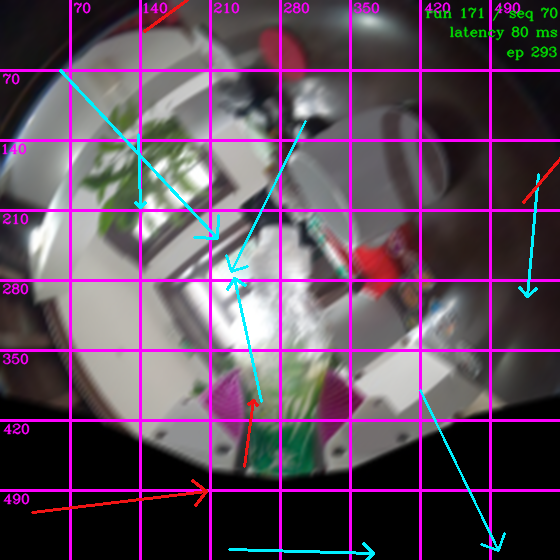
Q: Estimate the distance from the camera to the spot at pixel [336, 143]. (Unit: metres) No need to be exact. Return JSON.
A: {"result_m": 0.1}
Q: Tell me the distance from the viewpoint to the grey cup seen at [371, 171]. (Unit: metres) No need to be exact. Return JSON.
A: {"result_m": 0.1}
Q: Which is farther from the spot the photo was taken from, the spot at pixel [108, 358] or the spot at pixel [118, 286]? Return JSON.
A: {"result": "spot at pixel [118, 286]"}
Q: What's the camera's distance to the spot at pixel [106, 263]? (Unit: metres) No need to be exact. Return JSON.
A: {"result_m": 2.8}
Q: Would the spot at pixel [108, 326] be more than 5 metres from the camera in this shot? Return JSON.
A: {"result": false}
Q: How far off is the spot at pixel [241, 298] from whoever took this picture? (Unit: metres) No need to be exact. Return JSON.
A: {"result_m": 3.7}
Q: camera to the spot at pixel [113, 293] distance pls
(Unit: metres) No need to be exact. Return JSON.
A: {"result_m": 2.7}
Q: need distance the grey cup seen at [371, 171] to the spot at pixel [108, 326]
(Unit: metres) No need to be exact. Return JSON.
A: {"result_m": 3.4}
